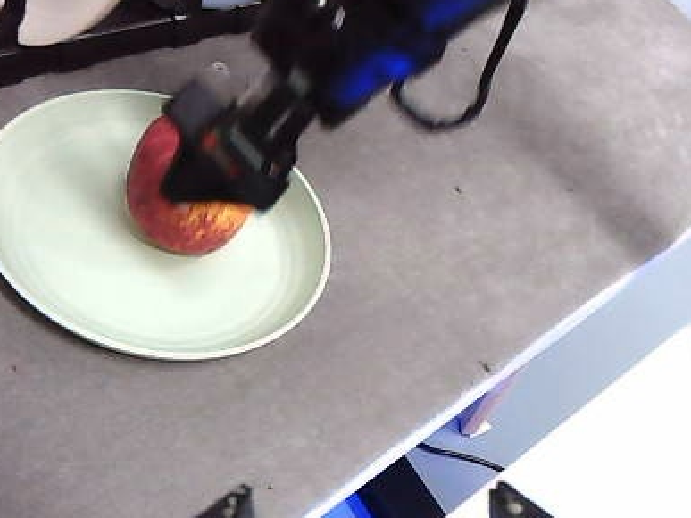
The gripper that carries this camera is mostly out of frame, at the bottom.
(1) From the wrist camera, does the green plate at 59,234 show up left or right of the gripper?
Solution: left
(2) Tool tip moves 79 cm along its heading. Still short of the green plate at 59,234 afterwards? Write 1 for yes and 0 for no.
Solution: 0
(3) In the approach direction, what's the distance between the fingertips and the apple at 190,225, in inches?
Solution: 13.0
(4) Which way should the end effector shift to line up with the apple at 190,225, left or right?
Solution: left
